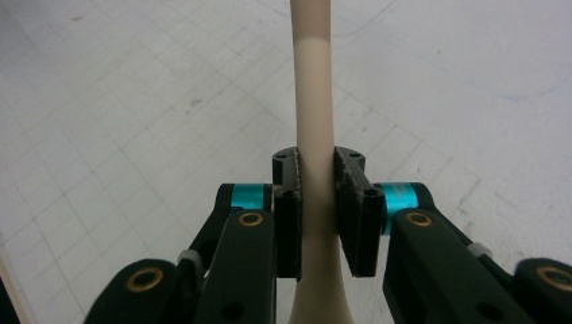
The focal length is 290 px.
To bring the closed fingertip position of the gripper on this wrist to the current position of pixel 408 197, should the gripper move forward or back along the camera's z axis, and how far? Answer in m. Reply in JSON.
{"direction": "back", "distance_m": 0.035}

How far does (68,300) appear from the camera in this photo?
0.17 m

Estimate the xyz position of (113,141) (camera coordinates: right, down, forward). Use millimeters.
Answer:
(-129, -15, 220)

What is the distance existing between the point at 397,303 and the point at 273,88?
0.593 ft

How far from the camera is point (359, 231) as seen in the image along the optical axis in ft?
0.25

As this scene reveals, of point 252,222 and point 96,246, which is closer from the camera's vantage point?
point 252,222

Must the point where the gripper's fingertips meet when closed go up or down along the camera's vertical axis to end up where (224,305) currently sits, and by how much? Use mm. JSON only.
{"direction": "down", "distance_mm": 16}

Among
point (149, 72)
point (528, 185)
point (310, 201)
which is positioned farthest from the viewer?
point (149, 72)

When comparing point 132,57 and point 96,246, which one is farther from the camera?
point 132,57

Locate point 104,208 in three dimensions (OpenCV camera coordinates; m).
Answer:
(-0.122, 0.032, 0.195)

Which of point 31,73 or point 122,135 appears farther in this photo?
point 31,73

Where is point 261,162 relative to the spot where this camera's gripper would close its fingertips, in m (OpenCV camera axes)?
(-0.025, -0.006, 0.083)

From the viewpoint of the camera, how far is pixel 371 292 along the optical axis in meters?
0.15

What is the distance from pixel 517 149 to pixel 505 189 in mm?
30

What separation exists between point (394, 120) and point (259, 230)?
6.26 inches

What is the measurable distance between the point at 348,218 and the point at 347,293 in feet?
0.29

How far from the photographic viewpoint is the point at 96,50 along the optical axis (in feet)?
0.89

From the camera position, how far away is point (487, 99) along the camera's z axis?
19.5cm

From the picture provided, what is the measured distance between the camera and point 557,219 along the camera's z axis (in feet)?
0.52

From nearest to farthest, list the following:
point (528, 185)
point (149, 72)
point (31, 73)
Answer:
point (528, 185), point (149, 72), point (31, 73)

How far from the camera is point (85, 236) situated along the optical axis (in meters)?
0.19

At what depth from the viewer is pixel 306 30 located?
0.10 metres

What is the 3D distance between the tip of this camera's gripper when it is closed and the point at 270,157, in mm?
86

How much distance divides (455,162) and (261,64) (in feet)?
0.51

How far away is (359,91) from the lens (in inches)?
8.30

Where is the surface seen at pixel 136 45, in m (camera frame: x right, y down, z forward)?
(-0.136, -0.106, 0.265)

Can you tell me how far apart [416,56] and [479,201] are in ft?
0.38
